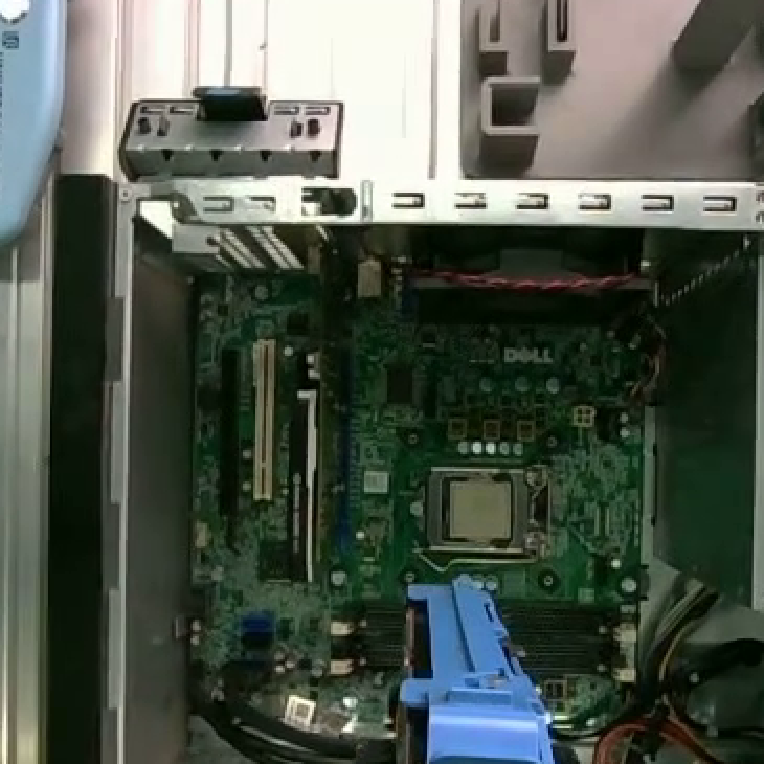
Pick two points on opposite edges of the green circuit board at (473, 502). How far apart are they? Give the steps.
Actual span ≈ 24.2 cm
Opposite edges: (193, 502), (641, 502)
Span in the image = 641 − 193 = 448 px
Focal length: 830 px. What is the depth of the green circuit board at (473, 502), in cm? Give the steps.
Distance = focal length × actual span / span in the image = 830 × 24.2 / 448 = 44.8 cm
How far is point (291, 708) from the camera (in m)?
0.383
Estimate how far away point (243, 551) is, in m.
0.450
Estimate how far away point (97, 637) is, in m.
0.297
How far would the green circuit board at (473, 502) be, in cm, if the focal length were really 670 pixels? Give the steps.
Distance = focal length × actual span / span in the image = 670 × 24.2 / 448 = 36.2 cm
